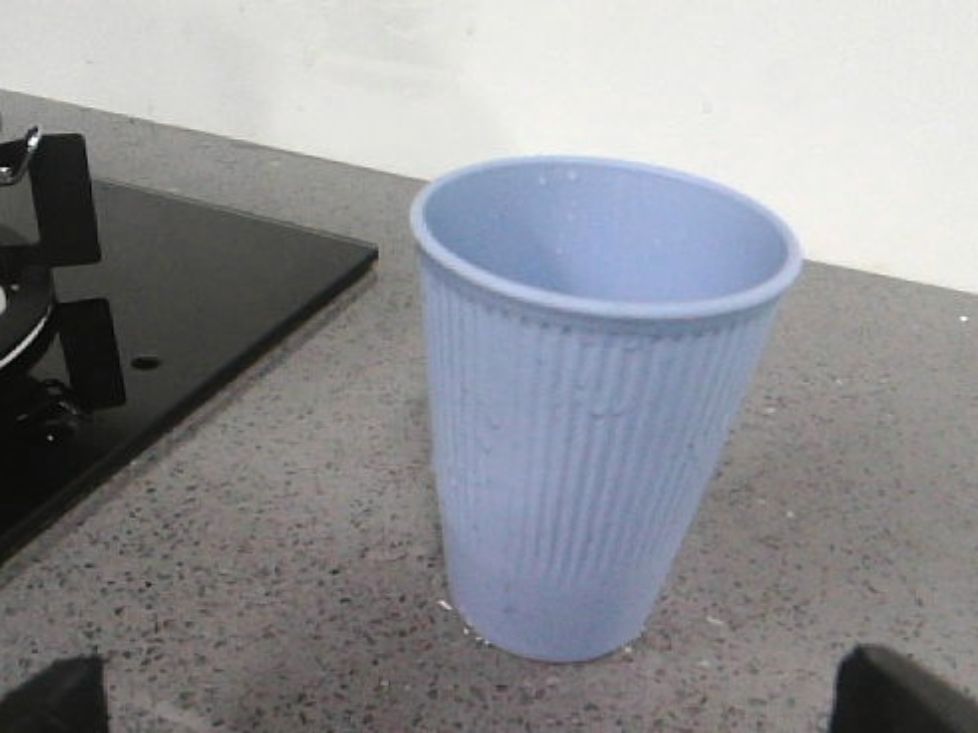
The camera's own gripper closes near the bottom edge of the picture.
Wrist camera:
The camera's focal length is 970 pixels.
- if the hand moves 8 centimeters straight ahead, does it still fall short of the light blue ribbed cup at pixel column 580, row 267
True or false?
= true
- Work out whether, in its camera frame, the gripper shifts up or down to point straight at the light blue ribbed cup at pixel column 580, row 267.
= up
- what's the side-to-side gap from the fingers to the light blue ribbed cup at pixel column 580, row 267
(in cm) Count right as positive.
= 2.5
